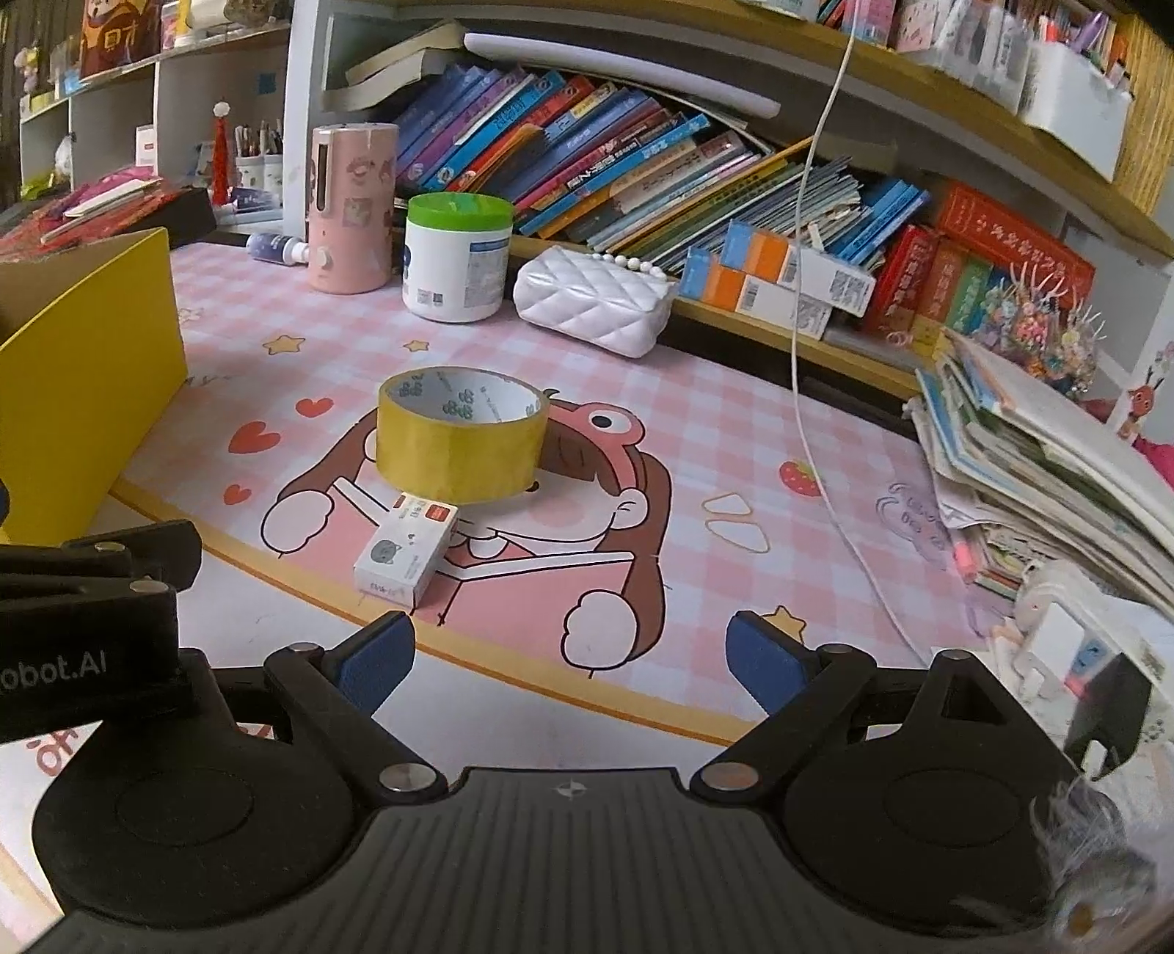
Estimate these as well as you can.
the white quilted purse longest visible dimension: 129 millimetres
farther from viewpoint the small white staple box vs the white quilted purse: the white quilted purse
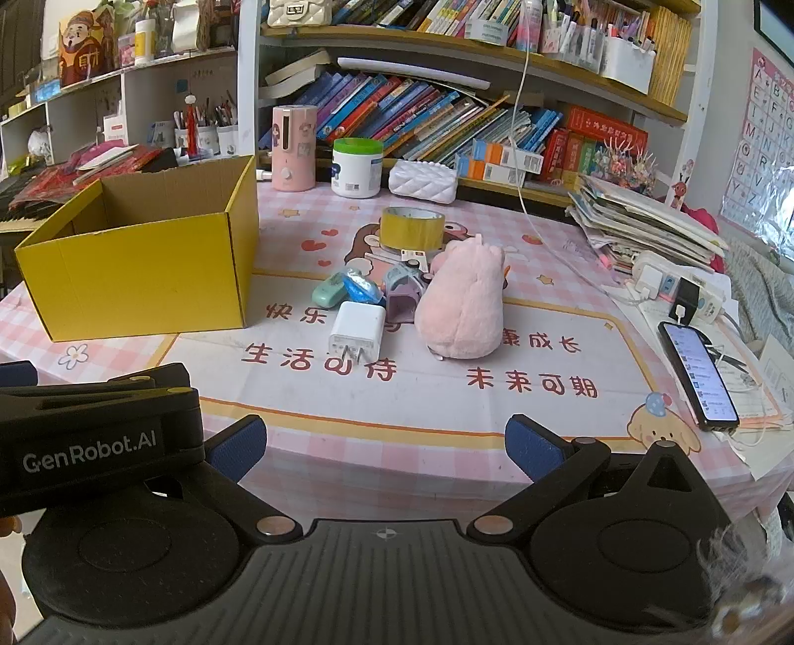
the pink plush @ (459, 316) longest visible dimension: 103 millimetres
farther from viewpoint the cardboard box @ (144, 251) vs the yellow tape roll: the yellow tape roll
